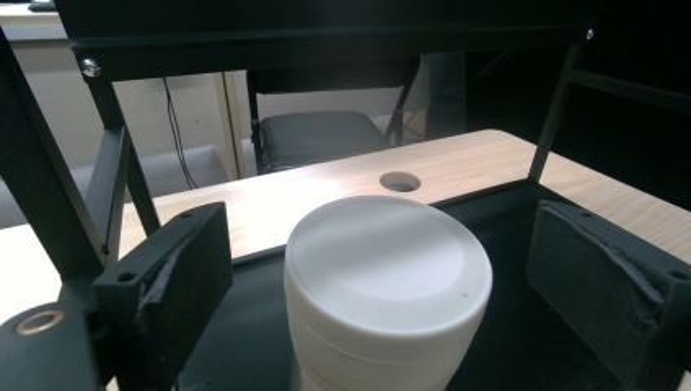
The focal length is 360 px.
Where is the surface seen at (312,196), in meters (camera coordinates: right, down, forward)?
(-0.043, -0.002, 0.456)

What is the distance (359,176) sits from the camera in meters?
0.51

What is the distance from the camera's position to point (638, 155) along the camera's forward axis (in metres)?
0.98

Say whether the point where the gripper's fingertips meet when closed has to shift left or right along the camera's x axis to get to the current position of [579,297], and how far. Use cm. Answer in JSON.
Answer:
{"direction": "right", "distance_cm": 4.5}

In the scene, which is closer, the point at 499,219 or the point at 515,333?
the point at 515,333

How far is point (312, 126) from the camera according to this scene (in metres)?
1.30

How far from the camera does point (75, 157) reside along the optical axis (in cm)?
133.0

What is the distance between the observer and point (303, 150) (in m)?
1.11

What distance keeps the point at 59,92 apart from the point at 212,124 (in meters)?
0.52

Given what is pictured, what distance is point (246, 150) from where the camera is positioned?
158.1 cm

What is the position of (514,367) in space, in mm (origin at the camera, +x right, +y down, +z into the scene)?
(126, 127, 264)

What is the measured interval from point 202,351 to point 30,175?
216mm

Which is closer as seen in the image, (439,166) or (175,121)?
(439,166)

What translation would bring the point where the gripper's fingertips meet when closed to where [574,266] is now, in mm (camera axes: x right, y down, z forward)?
(45, 9, -29)

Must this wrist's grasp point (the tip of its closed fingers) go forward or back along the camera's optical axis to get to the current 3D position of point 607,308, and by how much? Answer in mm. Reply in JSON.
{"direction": "back", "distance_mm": 39}

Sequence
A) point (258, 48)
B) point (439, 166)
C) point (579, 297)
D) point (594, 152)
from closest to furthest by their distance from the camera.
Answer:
point (579, 297) → point (258, 48) → point (439, 166) → point (594, 152)

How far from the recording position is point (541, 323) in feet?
0.98

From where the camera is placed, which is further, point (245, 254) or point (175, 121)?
point (175, 121)

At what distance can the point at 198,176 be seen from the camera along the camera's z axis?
4.735ft

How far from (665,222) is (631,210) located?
0.114 ft

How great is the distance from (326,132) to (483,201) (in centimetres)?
85.0

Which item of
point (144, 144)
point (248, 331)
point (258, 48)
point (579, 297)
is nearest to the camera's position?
point (579, 297)

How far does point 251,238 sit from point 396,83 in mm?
849

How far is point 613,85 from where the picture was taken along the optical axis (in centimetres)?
38.2

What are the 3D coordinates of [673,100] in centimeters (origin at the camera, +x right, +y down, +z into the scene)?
(31.7, -9.4, 34.1)

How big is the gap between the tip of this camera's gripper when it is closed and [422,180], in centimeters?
40.2

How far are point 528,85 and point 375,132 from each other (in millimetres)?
629
